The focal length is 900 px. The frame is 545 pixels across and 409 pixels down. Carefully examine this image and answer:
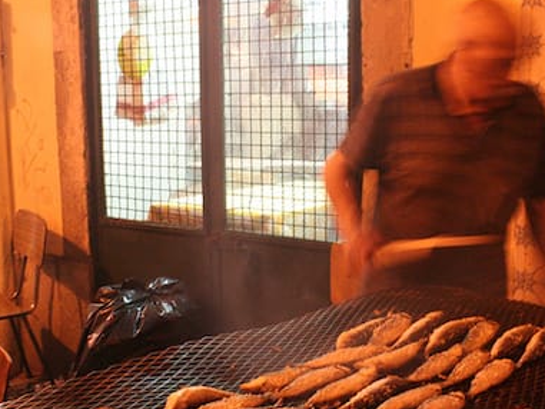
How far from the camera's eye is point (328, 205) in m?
5.33

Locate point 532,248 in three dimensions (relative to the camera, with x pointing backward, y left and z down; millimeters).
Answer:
(-4354, -1276, 213)

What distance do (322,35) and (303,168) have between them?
2.59ft

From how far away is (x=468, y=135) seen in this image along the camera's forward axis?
3774mm

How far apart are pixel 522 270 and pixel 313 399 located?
2.13 meters

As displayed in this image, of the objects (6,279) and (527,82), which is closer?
(527,82)

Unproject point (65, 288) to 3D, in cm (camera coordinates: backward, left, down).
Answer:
(-688, 158, 64)

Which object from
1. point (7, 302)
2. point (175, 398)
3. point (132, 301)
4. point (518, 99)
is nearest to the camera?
point (175, 398)

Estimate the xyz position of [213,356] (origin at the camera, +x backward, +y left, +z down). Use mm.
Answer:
(-3012, 197, 513)

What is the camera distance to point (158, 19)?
6133 mm

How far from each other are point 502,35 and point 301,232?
7.10 ft

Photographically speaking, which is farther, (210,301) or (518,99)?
(210,301)

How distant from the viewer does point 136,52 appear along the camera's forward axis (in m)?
6.32

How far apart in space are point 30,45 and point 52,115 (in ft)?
1.87

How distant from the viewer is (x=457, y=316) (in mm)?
3454

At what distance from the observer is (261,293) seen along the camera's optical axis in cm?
571

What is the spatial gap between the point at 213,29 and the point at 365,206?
169 cm

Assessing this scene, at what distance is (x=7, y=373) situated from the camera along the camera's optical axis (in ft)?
11.2

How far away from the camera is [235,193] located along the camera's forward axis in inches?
231

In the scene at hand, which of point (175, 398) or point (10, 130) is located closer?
point (175, 398)

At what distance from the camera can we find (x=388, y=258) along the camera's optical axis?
389 centimetres

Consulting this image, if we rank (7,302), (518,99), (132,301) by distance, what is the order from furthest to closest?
1. (7,302)
2. (132,301)
3. (518,99)

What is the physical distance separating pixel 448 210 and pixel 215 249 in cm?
242
